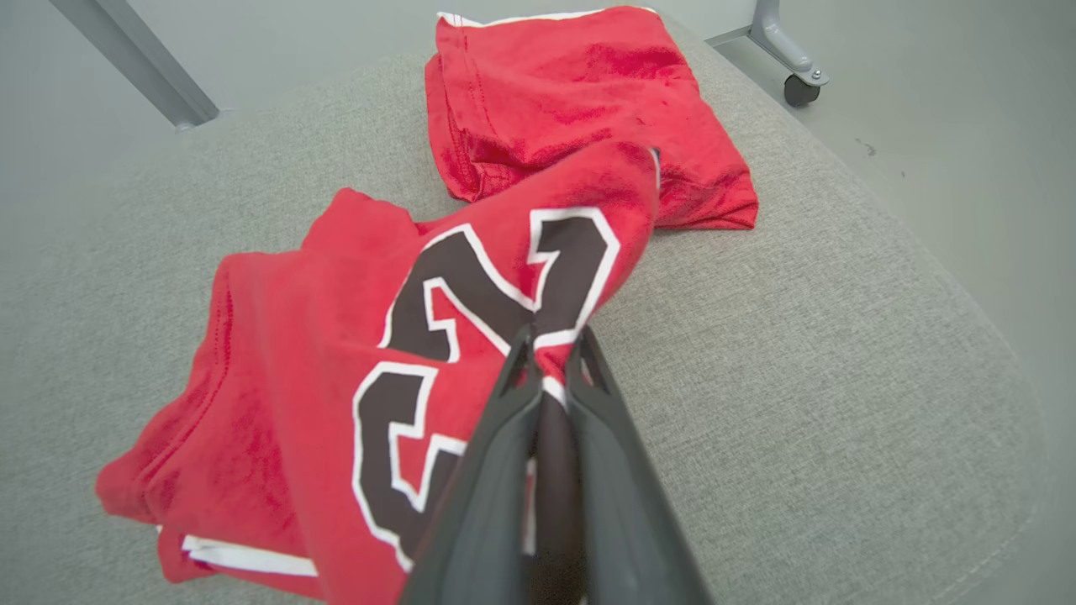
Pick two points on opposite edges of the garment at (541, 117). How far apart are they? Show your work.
Physical size ≈ 16.2 cm
Edges: (429, 117), (715, 117)
Apparent size = 715 - 429 = 286 px
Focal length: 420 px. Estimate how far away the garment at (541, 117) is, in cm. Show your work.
Distance = focal length * physical size / apparent size = 420 * 16.2 / 286 = 23.8 cm
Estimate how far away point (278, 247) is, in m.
0.243
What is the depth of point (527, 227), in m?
0.102
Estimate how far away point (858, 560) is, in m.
0.146
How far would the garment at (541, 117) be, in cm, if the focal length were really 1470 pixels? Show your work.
Distance = focal length * physical size / apparent size = 1470 * 16.2 / 286 = 83.3 cm
